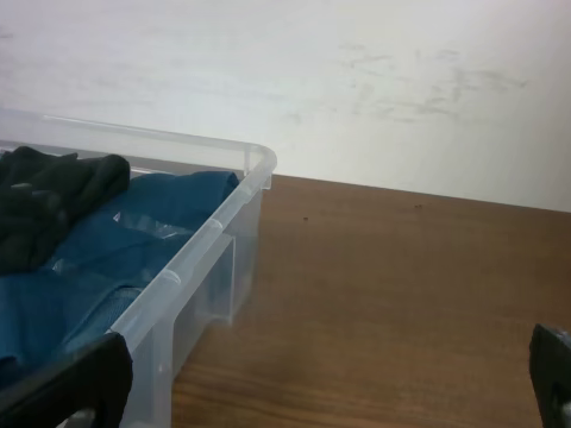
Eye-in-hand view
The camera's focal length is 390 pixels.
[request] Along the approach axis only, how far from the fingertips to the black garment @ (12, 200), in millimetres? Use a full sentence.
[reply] The black garment @ (12, 200) lies ahead of the gripper tips, along the gripper axis, by 155 millimetres.
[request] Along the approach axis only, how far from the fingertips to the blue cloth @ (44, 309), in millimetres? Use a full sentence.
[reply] The blue cloth @ (44, 309) lies ahead of the gripper tips, along the gripper axis, by 92 millimetres.
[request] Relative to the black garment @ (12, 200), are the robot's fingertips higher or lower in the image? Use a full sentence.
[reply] In the image, the robot's fingertips appear lower than the black garment @ (12, 200).
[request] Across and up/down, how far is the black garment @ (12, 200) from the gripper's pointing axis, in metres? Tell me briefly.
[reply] It's 0.196 metres left and 0.024 metres down.
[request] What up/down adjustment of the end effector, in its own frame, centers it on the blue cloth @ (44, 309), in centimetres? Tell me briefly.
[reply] Move the gripper 6.2 centimetres down.
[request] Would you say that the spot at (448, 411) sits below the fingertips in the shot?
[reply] Yes.
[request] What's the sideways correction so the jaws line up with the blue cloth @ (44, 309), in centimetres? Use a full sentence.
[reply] Laterally, the blue cloth @ (44, 309) lies away from the gripper tips by 14.5 centimetres left.
